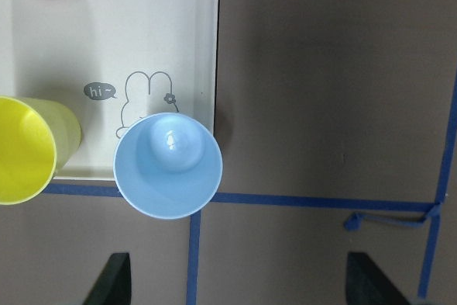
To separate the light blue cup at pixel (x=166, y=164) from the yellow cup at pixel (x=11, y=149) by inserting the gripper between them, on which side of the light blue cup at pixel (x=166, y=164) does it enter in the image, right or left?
left
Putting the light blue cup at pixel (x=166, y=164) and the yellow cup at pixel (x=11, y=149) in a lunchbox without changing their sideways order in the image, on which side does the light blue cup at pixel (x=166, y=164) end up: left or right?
right
